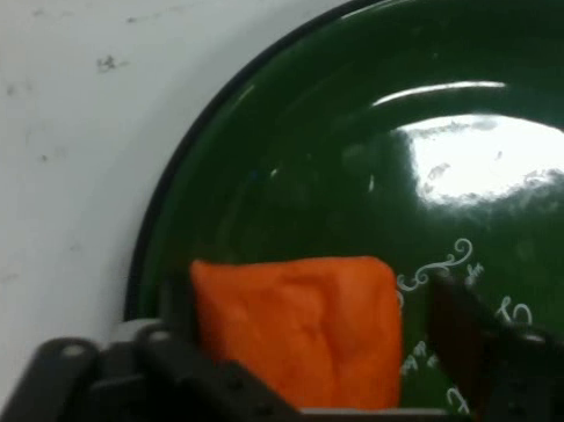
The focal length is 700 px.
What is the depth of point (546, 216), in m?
0.23
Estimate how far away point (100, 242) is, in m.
0.24
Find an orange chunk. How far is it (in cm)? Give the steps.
Position in the image: (296, 329)
Edges: (201, 337), (402, 331)
Size in pixels = sqrt((402 - 201)^2 + (337 - 331)^2) = 201 px
Real size ≈ 5.0 cm
Distance = focal length * real size / size in pixels = 700 * 5.0 / 201 = 17.4 cm
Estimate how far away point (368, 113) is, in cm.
23.3
